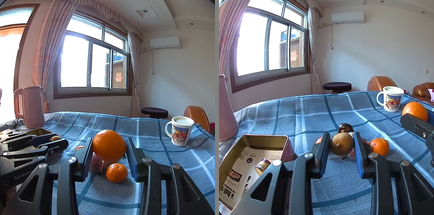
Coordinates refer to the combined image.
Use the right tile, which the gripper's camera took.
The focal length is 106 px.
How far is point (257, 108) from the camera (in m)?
0.345
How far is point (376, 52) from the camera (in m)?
2.122
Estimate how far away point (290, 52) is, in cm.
152.2
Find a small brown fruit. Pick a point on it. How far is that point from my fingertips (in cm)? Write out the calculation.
Where the fingertips would meet: at (341, 136), depth ≈ 13.1 cm
Small brown fruit: at (341, 144), depth ≈ 10.2 cm
Ahead = object depth − fingertip depth = 10.2 − 13.1 = -2.9 cm
Right of the fingertips ≈ 0.0 cm
Down from the fingertips ≈ 0.1 cm
Total distance = √(ahead² + right² + down²) = √((-2.9)² + 0.0² + 0.1²) = 2.9 cm
